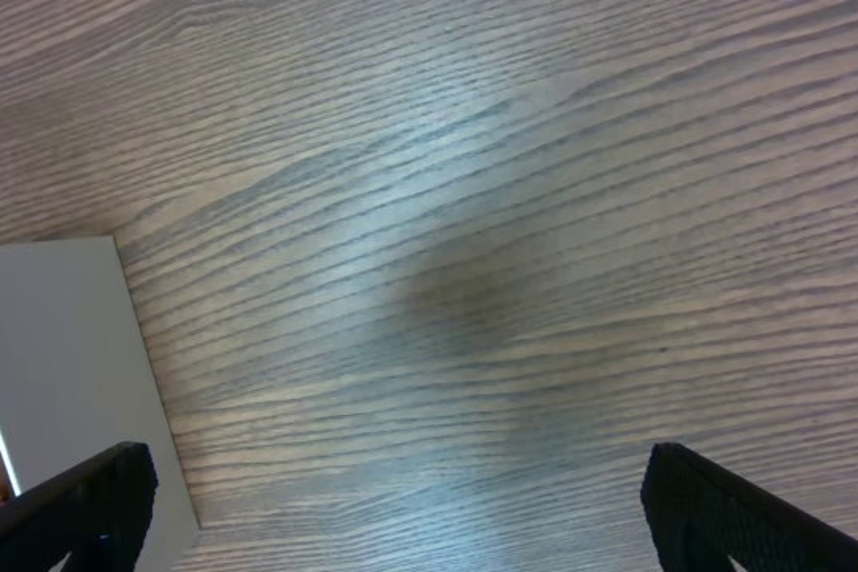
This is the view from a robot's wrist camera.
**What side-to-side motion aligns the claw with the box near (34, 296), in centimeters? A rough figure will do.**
16 left

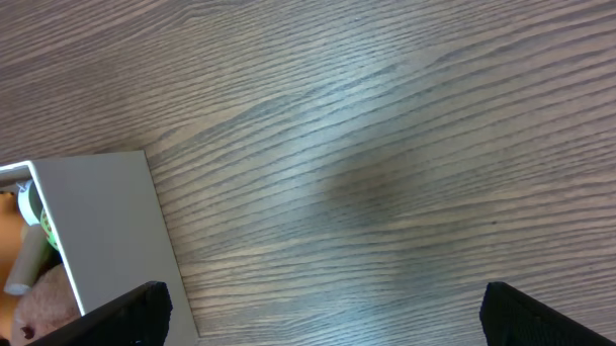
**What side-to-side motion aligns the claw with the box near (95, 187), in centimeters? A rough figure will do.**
16 left

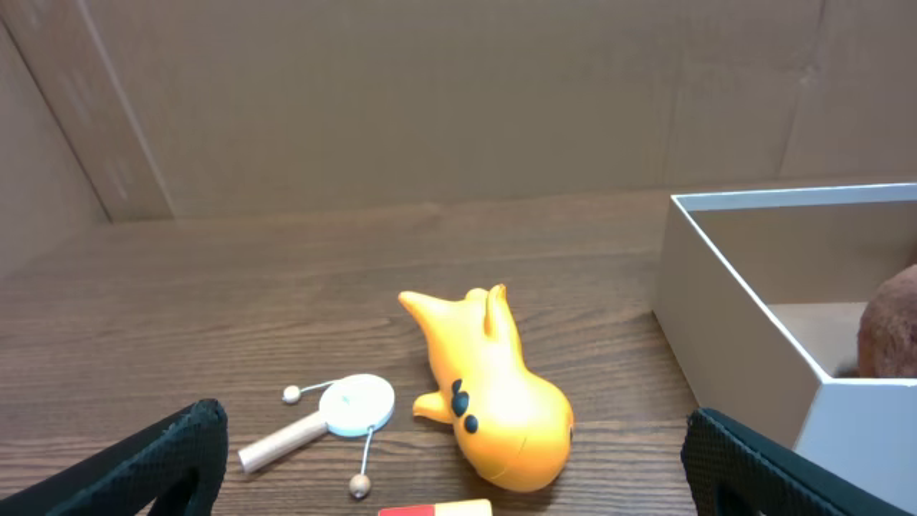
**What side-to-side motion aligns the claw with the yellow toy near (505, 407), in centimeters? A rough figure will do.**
2 right

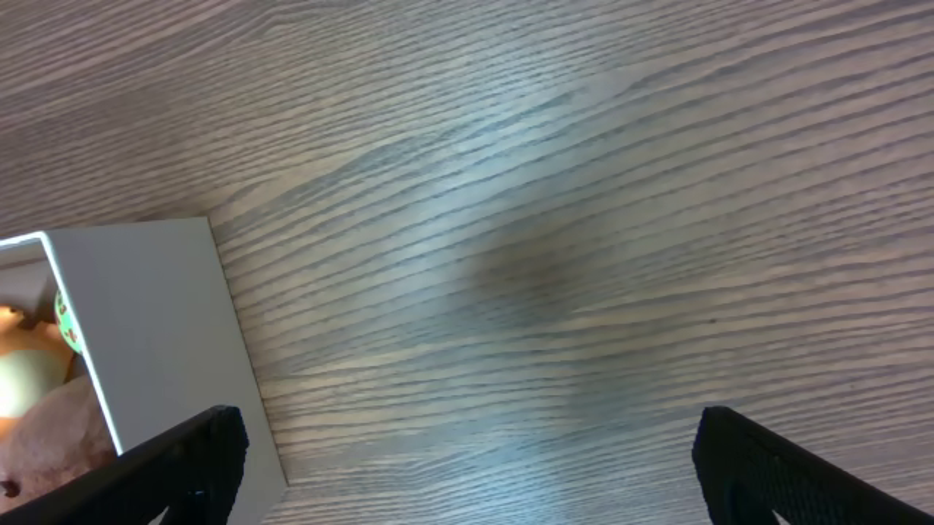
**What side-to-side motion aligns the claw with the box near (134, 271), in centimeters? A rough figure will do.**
16 left

